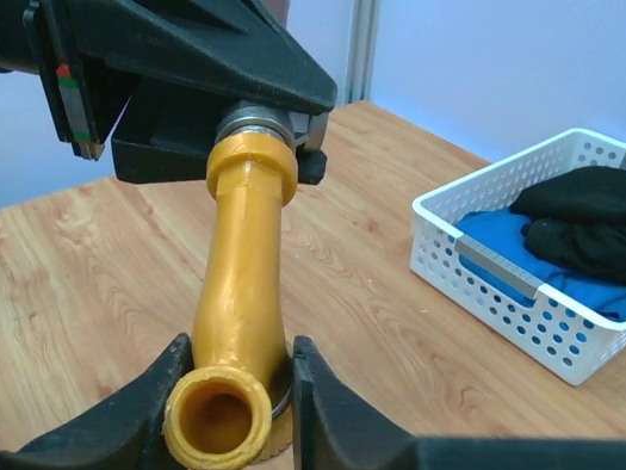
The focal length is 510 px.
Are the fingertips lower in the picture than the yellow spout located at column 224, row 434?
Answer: no
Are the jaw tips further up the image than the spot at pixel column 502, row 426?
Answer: yes
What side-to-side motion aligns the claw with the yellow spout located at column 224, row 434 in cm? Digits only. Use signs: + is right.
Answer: -0.2
